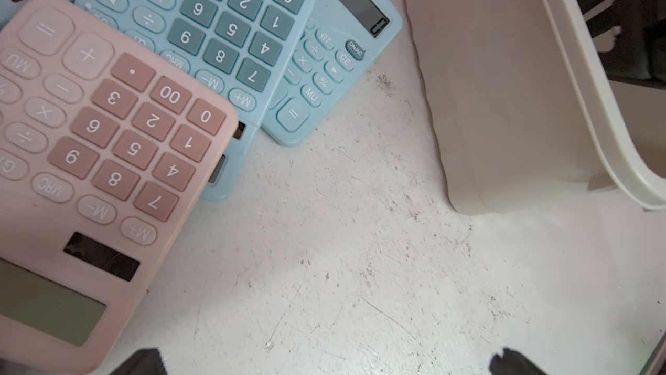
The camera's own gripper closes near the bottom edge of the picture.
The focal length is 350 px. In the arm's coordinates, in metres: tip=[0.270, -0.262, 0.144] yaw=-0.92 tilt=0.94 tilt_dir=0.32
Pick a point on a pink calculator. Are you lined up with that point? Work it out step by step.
Pink calculator: pixel (37, 168)
Going straight down, the gripper lands at: (232, 348)
Offset right in the picture ≈ -0.106 m
Offset up in the picture ≈ 0.076 m
Picture right, in the arm's axes = (cos(yaw), sin(yaw)) = (cos(-0.92), sin(-0.92)) = (0.606, -0.796)
Picture up, in the arm's axes = (-sin(yaw), cos(yaw)) = (0.796, 0.606)
Move = offset right × picture right + offset up × picture up = -0.106 × (0.606, -0.796) + 0.076 × (0.796, 0.606) = (-0.004, 0.130) m
New position = tip + move = (0.270, -0.262) + (-0.004, 0.130) = (0.266, -0.132) m
Length of the move = √((-0.004)² + 0.130²) = 0.130 m
Lined up (within 0.02 m)? 0.130 ≥ 0.02, so no
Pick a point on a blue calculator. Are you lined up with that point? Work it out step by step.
Blue calculator: pixel (200, 3)
Going straight down, the gripper lands at: (232, 348)
Offset right in the picture ≈ -0.047 m
Offset up in the picture ≈ 0.175 m
Picture right, in the arm's axes = (cos(yaw), sin(yaw)) = (cos(-0.92), sin(-0.92)) = (0.606, -0.796)
Picture up, in the arm's axes = (-sin(yaw), cos(yaw)) = (0.796, 0.606)
Move = offset right × picture right + offset up × picture up = -0.047 × (0.606, -0.796) + 0.175 × (0.796, 0.606) = (0.111, 0.143) m
New position = tip + move = (0.270, -0.262) + (0.111, 0.143) = (0.381, -0.119) m
Length of the move = √(0.111² + 0.143²) = 0.181 m
Lined up (within 0.02 m)? 0.181 ≥ 0.02, so no
